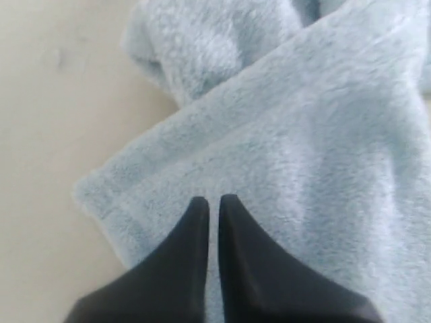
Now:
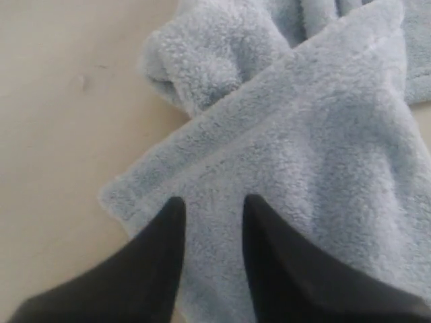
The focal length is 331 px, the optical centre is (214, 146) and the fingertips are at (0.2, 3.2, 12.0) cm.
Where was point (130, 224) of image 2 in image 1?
[106, 223]
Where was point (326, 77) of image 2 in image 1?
[340, 65]
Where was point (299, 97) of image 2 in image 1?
[306, 87]
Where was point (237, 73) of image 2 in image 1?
[237, 55]
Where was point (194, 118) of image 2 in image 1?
[184, 108]
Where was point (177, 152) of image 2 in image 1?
[162, 146]
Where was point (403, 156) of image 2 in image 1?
[409, 157]
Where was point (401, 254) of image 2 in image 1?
[391, 260]
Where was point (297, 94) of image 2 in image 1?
[305, 84]
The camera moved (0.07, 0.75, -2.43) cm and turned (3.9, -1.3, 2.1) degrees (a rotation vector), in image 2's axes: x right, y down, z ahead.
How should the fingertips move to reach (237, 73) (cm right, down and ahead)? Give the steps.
Same point in image 1: (237, 55)
Lens distortion: small
Corrected for the turn = (237, 55) rotated by (-3.9, 1.3, -2.1) degrees = (241, 78)
Disparity in y = 78 − 73 = 5 px, too small to triangulate
Estimated depth ≈ 16.3 cm
Right of the camera = (x − centre x) × depth / focal length = (237 − 214) × 16.3 / 331 = 1.1 cm
Down from the camera = (y − centre y) × depth / focal length = (73 − 146) × 16.3 / 331 = -3.6 cm
Offset = (right, down, depth) − fingertips = (1.1, -3.6, 16.3) − (0.2, 3.2, 12.0) = (0.9, -6.8, 4.3) cm
Between the fingers? no
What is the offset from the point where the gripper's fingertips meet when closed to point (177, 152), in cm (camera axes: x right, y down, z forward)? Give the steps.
Same point in image 1: (162, 146)
Lens distortion: small
Corrected for the turn = (162, 146) rotated by (-3.9, 1.3, -2.1) degrees = (170, 170)
Disparity in y = 170 − 152 = 18 px
Pixels from centre = 170 − 146 = 24 px
Depth = (focal length × move down − pixels from centre × move ahead) / disparity = (331 × 0.75 − 24 × (-2.43)) / 18 = (248.25 − (-58.32)) / 18 = 306.57 / 18 = 17.0 cm
Right of the camera = (x − centre x) × depth / focal length = (177 − 214) × 17.0 / 331 = -1.9 cm
Down from the camera = (y − centre y) × depth / focal length = (152 − 146) × 17.0 / 331 = 0.3 cm
Offset = (right, down, depth) − fingertips = (-1.9, 0.3, 17.0) − (0.2, 3.2, 12.0) = (-2.1, -2.9, 5.0) cm
Between the fingers? no
